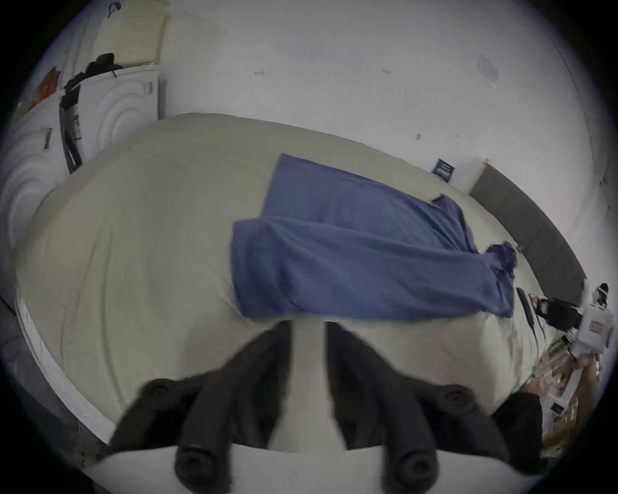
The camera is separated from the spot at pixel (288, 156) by 0.406 m.
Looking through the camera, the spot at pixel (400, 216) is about 0.333 m away.
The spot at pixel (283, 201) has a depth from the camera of 0.283 m.
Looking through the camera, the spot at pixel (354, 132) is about 0.894 m away.
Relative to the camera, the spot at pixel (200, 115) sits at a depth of 0.689 m.
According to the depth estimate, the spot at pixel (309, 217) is 0.273 m from the camera.
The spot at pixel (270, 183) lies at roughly 0.310 m from the camera.
